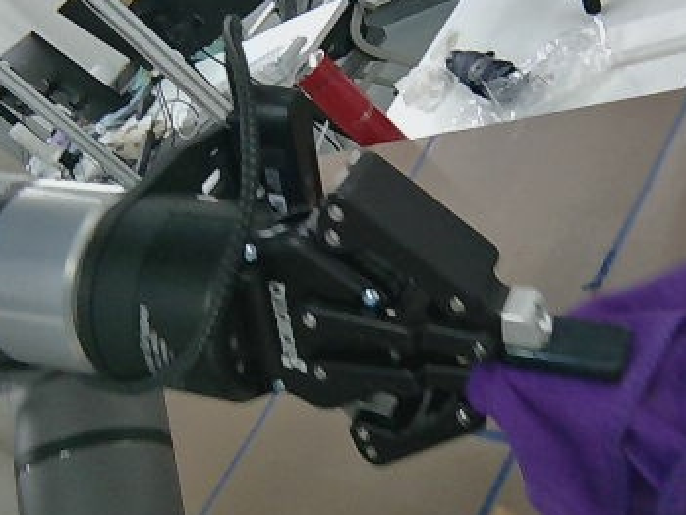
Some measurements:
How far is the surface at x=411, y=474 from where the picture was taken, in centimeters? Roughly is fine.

around 82 cm

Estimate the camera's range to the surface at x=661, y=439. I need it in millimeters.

around 266 mm

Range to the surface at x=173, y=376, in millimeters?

around 302 mm

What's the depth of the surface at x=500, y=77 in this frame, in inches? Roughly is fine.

around 51 in

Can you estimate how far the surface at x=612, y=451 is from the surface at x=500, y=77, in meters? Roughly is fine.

around 1.09 m

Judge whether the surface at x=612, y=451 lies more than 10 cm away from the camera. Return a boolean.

true

